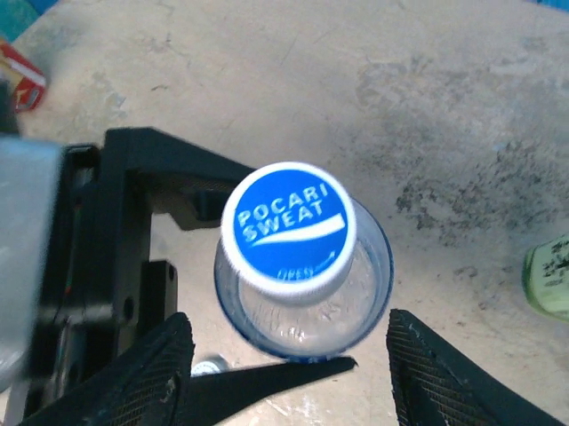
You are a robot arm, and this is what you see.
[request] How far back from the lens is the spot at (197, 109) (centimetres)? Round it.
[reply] 42 centimetres
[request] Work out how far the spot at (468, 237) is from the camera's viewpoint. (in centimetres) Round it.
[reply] 33 centimetres
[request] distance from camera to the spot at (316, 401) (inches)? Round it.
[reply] 12 inches
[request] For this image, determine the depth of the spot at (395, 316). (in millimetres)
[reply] 91 millimetres
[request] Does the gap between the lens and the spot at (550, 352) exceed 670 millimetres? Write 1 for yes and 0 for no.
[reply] 0
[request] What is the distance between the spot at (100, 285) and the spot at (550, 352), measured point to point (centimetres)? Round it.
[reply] 35 centimetres
